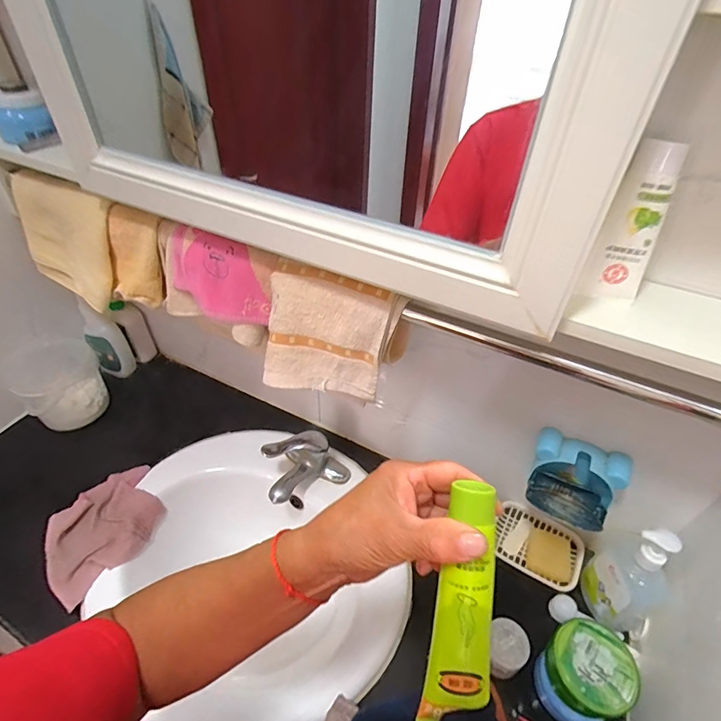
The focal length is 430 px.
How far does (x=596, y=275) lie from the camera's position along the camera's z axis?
0.38 metres

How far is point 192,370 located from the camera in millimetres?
992

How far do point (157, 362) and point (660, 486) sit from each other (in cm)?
101.2

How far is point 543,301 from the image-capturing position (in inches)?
13.75

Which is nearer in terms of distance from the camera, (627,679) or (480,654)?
(480,654)

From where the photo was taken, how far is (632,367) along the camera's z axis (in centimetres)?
49.2

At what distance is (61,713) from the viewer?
234 mm

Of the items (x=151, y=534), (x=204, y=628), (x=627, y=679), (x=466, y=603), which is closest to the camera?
(x=466, y=603)

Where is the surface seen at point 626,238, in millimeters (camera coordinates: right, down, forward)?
(219, -100, 353)

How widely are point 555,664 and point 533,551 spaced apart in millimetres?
186

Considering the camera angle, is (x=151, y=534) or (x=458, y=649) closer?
(x=458, y=649)

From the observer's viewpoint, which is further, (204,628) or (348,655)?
(348,655)

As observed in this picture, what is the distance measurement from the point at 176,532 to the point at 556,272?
0.75 metres

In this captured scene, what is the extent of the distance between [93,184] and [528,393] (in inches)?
27.07

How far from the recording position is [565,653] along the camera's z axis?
19.93 inches

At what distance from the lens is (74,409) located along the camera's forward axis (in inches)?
33.07

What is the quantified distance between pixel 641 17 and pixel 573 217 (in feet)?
0.36

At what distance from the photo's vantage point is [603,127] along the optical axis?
26.4 centimetres

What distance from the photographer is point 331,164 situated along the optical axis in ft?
5.92

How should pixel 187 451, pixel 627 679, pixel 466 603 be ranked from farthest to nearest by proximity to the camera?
pixel 187 451
pixel 627 679
pixel 466 603

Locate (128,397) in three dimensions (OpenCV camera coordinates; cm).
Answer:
(-52.4, 8.3, 96.9)

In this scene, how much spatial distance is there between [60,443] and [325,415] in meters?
0.57

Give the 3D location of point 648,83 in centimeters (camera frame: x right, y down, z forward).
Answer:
(16.3, -15.6, 24.2)
